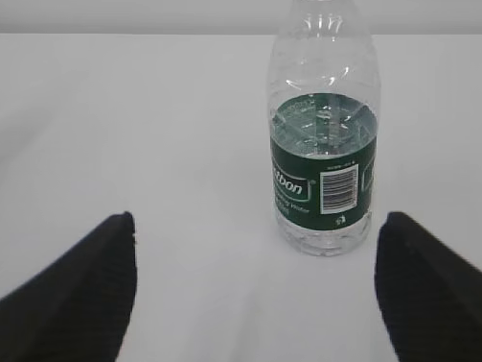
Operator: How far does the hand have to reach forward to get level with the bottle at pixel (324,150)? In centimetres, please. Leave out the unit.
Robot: 10.9
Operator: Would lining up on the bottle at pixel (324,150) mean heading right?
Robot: Yes
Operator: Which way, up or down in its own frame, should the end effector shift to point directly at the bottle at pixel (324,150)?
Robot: down
